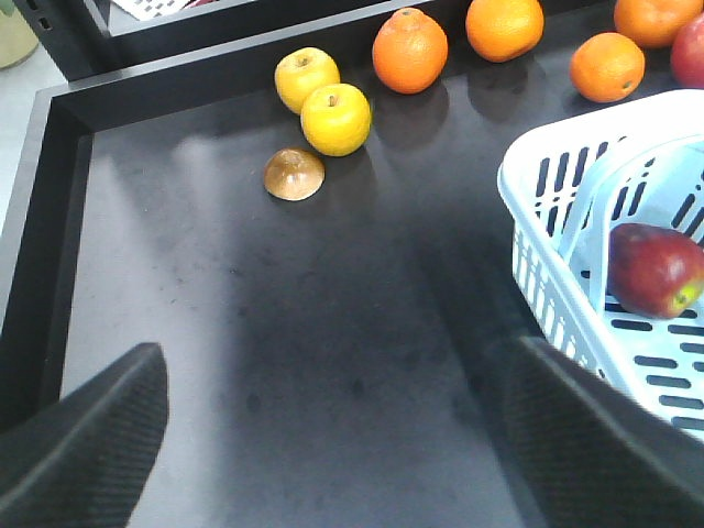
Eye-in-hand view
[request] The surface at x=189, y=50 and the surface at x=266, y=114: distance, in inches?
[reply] 6.9 inches
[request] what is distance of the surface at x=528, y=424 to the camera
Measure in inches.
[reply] Looks like 4.4 inches.
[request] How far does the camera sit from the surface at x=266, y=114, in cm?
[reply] About 71.7 centimetres.
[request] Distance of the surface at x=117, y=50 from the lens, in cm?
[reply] The camera is 75.1 centimetres from the surface at x=117, y=50.
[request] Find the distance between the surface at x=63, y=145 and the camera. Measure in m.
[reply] 0.688 metres, roughly.
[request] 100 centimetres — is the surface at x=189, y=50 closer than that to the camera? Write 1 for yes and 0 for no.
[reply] 1
